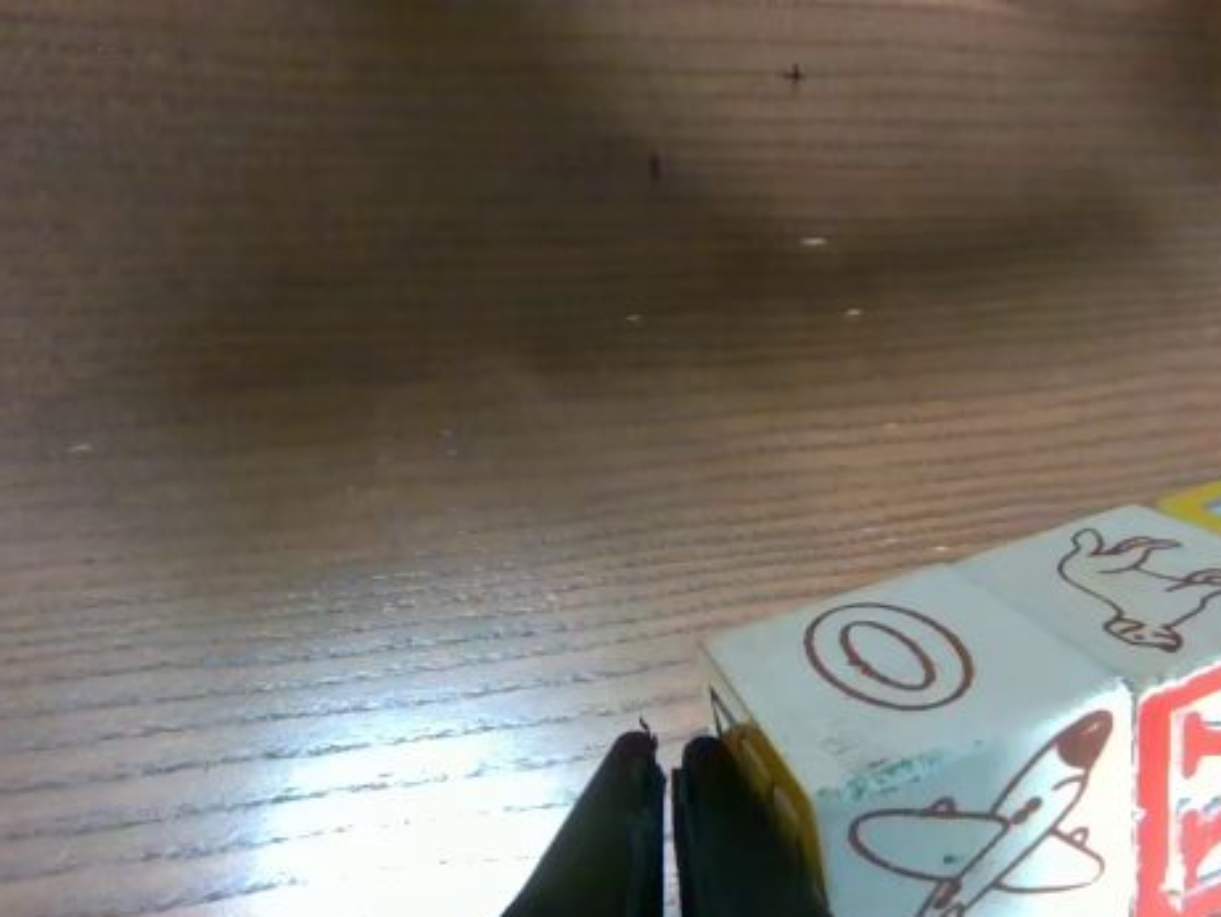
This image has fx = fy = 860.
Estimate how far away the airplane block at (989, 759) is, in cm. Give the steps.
Actual size ≈ 3.7 cm
Opposite edges: (741, 759), (1129, 759)
Size in pixels = 1129 − 741 = 388 px
Depth = focal length × actual size / size in pixels = 860 × 3.7 / 388 = 8.2 cm
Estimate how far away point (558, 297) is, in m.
0.170
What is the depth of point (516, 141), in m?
0.166
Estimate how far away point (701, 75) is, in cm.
17.7
